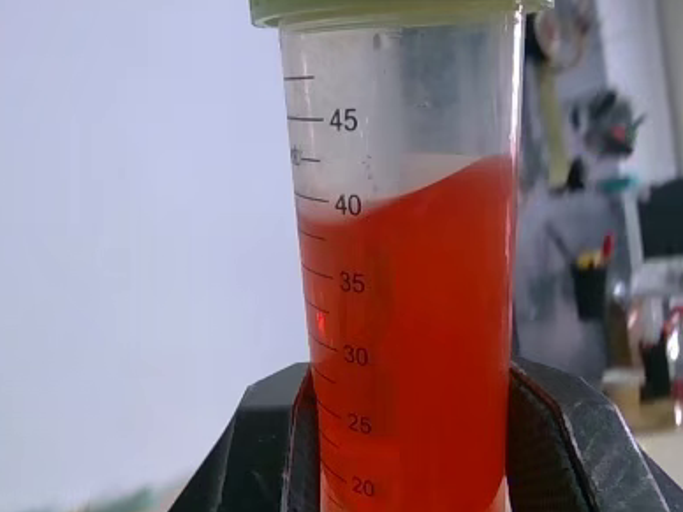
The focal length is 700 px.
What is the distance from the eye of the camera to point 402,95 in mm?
74

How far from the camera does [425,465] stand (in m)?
0.083

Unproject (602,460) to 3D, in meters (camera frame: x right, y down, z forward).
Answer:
(0.026, 0.021, 0.068)

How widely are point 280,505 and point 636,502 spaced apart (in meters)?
0.033

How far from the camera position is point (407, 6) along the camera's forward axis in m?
0.071

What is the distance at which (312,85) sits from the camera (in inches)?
3.03

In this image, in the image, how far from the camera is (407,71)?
0.240ft

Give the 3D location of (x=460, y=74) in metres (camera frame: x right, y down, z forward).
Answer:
(0.012, -0.019, 0.074)

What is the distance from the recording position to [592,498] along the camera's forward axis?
63mm

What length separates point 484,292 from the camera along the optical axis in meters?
0.080

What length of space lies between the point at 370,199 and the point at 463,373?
2.3 centimetres

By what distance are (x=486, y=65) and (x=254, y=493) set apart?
0.050 meters

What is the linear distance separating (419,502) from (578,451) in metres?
0.023

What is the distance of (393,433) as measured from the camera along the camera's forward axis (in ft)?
0.272

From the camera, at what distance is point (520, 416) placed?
8.7 centimetres

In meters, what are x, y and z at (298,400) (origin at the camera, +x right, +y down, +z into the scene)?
(-0.005, 0.018, 0.086)

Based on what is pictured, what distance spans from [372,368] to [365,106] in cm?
3.0
